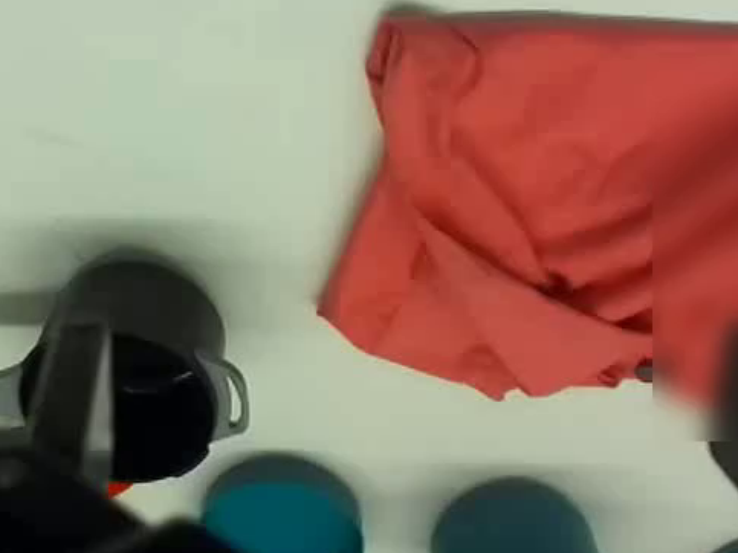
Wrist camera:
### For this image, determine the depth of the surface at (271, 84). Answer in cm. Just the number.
61.1

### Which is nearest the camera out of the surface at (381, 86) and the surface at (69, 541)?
surface at (69, 541)

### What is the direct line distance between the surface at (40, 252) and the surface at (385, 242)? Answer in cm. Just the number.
20.9

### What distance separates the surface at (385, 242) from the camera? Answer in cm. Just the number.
65.3

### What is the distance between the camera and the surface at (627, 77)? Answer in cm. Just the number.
60.2

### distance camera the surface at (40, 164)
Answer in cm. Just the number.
63.0

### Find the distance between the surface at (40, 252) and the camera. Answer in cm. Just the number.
66.4

